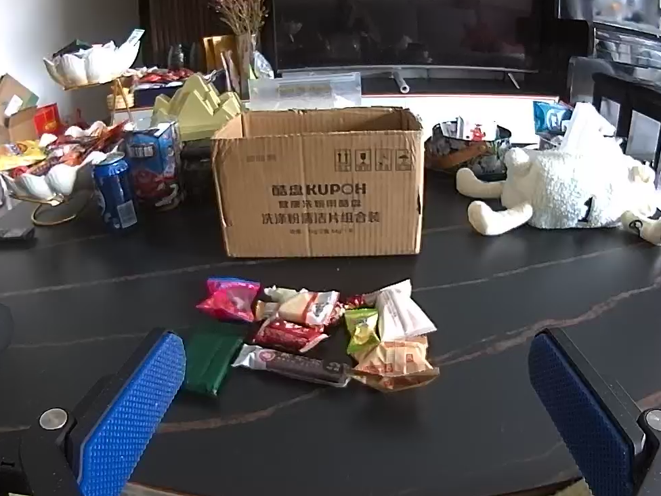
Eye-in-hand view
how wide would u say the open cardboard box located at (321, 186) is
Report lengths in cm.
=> ~23.5 cm.
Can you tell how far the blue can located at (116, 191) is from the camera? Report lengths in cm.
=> ~53.9 cm.
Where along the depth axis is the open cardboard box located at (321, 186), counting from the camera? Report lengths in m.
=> ~0.454 m.
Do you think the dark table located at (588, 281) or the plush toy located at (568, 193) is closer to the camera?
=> The dark table.
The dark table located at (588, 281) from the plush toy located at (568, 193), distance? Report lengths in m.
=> ~0.137 m.
